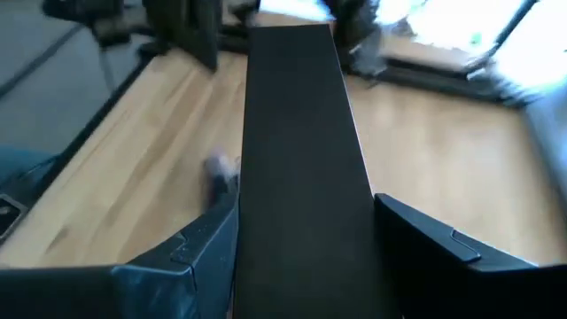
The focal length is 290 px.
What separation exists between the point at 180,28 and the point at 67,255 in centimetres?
30.8

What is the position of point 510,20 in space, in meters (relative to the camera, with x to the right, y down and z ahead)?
(0.491, -0.303, 0.616)

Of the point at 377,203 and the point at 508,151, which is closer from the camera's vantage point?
the point at 377,203

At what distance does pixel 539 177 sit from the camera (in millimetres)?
483

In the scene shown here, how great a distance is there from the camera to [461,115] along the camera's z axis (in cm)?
55.6

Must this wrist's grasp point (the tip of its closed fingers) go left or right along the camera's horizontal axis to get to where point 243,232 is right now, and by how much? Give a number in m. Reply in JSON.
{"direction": "left", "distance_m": 0.024}

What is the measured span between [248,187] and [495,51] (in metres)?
0.78

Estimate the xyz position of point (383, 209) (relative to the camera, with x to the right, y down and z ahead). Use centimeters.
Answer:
(3.3, 1.6, 9.4)

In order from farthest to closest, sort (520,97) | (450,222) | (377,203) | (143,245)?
(520,97), (450,222), (143,245), (377,203)

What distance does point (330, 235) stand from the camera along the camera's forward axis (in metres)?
0.09

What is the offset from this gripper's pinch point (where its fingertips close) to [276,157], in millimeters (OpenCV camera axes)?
(-13, -20, 0)

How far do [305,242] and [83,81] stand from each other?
2.06 meters

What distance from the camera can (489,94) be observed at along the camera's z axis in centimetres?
57.6

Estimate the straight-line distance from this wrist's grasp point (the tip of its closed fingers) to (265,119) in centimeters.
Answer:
4.2

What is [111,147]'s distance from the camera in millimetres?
453

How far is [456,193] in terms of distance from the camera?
45.1 cm

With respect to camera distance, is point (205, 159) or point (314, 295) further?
point (205, 159)

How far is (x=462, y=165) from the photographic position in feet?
1.59

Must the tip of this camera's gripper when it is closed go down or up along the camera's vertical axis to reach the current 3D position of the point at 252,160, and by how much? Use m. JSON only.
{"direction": "up", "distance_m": 0.019}

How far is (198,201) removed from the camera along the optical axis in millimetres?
411

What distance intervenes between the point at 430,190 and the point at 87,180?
20.39 inches

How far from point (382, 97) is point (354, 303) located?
0.55 m

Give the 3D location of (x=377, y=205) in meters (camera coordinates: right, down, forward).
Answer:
(0.032, 0.015, 0.098)

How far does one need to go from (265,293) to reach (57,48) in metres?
2.43

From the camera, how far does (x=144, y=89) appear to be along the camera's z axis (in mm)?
534

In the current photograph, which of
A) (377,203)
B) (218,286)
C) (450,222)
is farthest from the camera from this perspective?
(450,222)

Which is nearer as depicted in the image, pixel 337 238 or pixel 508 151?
pixel 337 238
